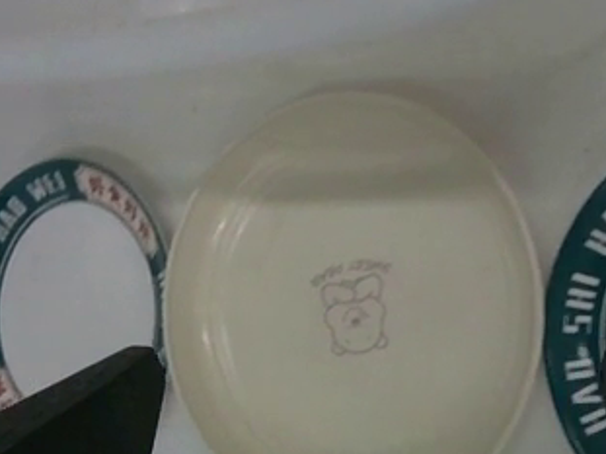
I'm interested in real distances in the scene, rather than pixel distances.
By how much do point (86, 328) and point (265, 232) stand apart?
0.138 meters

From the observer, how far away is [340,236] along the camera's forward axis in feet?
1.237

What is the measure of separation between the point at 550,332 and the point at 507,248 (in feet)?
0.141

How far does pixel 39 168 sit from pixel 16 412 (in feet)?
1.288

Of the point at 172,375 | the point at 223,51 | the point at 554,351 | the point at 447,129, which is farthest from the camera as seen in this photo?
the point at 172,375

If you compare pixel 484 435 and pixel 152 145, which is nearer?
pixel 484 435

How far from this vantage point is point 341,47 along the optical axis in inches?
8.50

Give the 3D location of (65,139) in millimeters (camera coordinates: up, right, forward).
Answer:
(52, -142, 490)

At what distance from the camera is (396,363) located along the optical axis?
35.5cm

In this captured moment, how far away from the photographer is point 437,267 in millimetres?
347

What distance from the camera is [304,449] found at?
1.241ft

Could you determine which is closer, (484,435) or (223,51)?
(223,51)

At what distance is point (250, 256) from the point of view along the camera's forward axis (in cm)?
40.5

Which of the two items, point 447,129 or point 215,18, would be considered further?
point 447,129

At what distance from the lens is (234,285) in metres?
0.409

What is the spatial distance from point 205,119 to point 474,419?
8.51 inches

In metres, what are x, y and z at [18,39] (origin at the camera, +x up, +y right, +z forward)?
(0.066, -0.099, 0.290)

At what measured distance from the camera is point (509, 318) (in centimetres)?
32.6

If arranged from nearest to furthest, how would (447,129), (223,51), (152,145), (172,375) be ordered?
(223,51)
(447,129)
(172,375)
(152,145)

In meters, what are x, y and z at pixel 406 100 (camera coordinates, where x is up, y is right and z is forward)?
(0.059, 0.048, 0.358)

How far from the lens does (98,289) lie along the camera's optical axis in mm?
464

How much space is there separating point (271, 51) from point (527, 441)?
0.661 feet

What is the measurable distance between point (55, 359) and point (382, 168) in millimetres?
242
